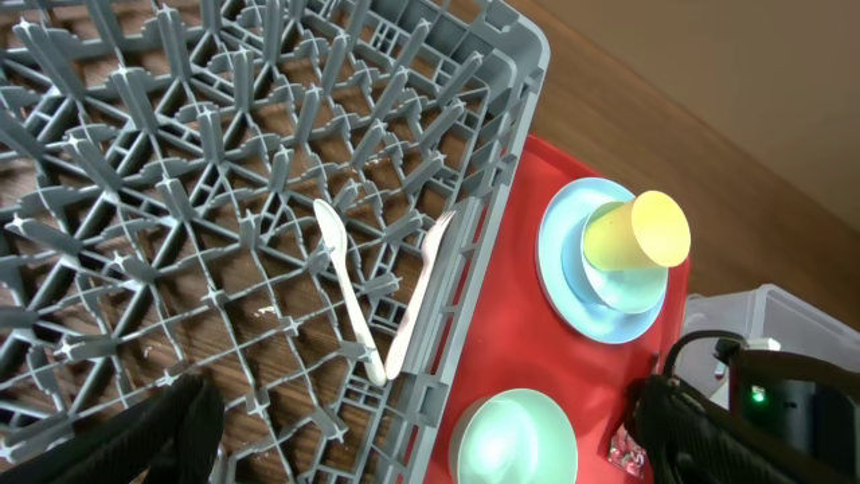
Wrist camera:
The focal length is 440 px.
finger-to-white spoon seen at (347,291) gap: 26 cm
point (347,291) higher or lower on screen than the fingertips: higher
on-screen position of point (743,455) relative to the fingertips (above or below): below
